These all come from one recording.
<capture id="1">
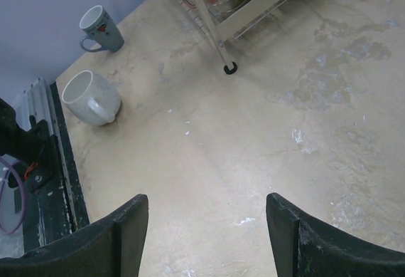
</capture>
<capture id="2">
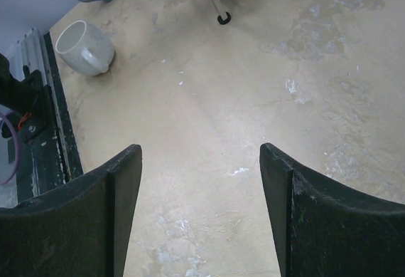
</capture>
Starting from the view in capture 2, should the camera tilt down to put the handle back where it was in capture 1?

no

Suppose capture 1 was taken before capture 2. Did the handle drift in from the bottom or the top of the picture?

the bottom

